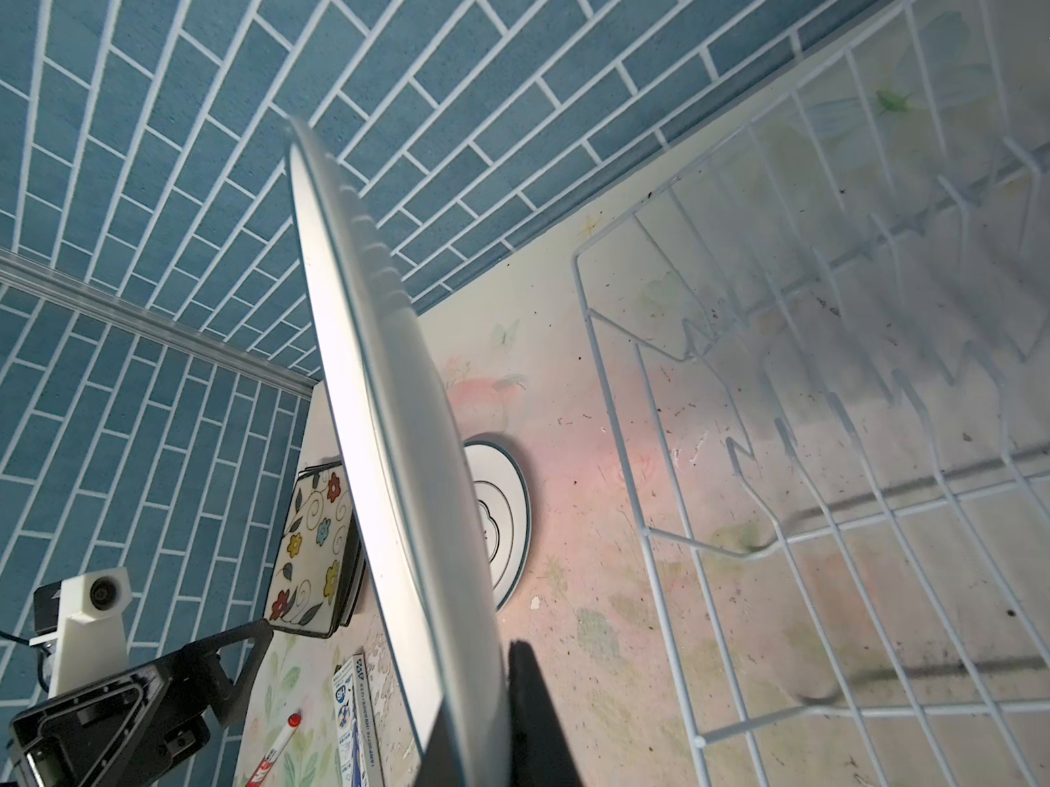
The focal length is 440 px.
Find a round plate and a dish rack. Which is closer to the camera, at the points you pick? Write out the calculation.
Round plate: pixel (494, 471), depth: about 48.7 cm
Dish rack: pixel (844, 302), depth: about 30.5 cm
Comparison: 30.5 < 48.7
Answer: dish rack
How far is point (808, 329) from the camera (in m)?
0.315
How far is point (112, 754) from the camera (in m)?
0.241
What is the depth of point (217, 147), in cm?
50.2
